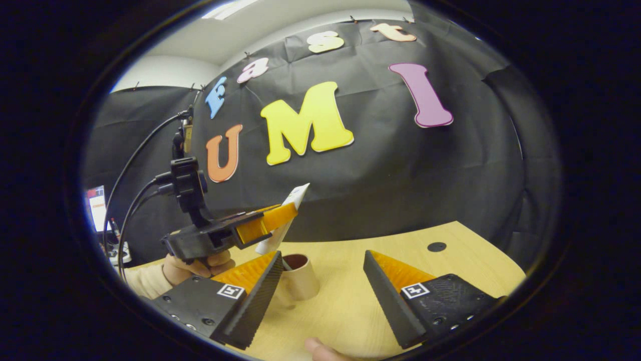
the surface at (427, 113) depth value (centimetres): 37.6
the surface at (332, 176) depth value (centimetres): 52.0
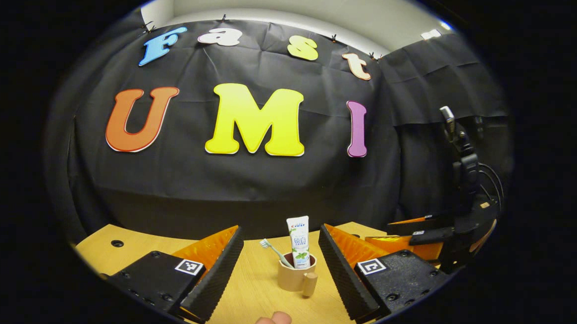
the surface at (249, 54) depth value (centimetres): 53.7
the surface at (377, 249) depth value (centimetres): 8.6
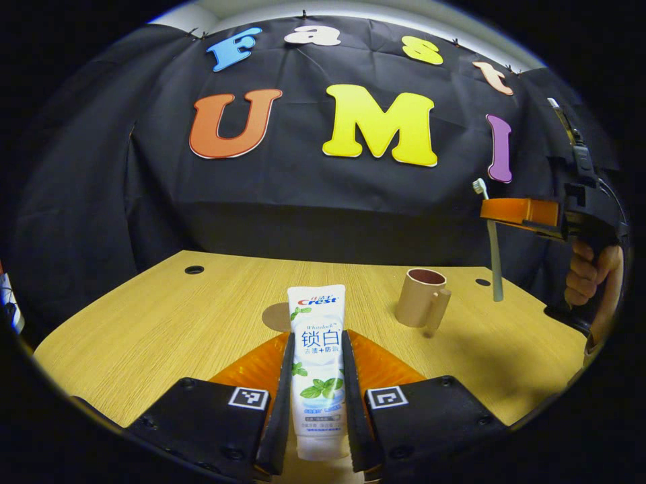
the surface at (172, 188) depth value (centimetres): 52.6
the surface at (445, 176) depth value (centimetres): 55.7
